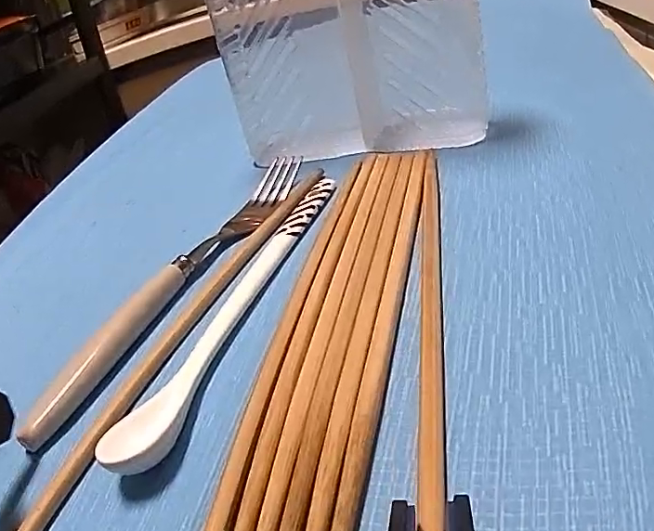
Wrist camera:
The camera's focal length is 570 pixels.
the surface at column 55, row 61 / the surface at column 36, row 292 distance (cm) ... 87
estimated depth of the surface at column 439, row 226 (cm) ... 23
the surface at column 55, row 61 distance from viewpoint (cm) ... 96
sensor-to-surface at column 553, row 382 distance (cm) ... 15
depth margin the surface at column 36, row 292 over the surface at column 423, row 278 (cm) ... 9
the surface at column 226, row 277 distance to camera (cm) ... 24
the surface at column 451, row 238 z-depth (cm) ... 22
